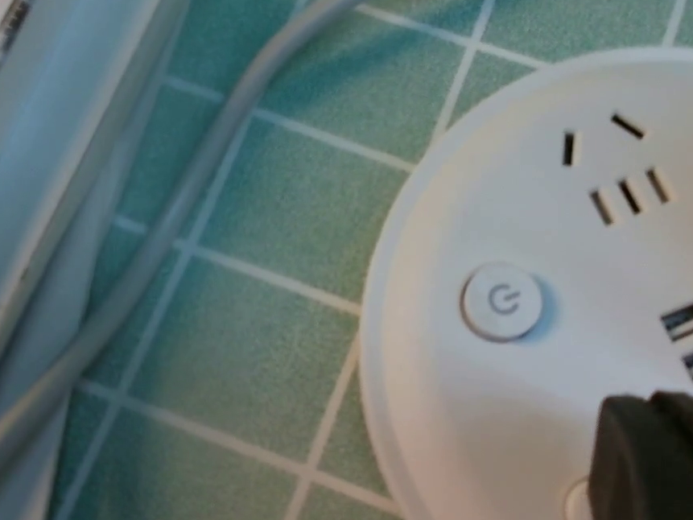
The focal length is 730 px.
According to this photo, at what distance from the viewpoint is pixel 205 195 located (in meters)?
0.181

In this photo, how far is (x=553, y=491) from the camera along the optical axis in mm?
133

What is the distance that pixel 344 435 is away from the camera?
16.6cm

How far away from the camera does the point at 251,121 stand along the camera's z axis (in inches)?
7.32

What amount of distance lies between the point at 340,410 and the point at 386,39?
0.316ft

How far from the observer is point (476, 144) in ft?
0.501

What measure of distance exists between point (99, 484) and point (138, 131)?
0.084 meters

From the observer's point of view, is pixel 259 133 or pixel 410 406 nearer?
pixel 410 406

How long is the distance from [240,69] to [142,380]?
0.082m

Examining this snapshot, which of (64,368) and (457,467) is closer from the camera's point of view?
(457,467)

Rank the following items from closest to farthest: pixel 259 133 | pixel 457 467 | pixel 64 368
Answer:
pixel 457 467 → pixel 64 368 → pixel 259 133

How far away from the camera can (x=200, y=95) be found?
187 millimetres

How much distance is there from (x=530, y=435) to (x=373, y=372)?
32mm

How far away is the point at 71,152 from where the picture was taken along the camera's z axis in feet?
0.506

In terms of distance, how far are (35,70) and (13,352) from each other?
2.41 inches

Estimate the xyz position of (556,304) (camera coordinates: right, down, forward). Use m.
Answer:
(0.041, 0.009, 0.141)

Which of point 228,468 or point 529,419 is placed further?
point 228,468

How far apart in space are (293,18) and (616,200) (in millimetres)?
97

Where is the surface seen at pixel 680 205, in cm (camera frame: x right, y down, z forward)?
(6.7, -1.1, 14.6)

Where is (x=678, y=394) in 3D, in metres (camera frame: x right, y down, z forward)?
(0.055, 0.022, 0.120)

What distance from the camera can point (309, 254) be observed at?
177mm

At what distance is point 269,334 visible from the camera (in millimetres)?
172

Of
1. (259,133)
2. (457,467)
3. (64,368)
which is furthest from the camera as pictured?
(259,133)
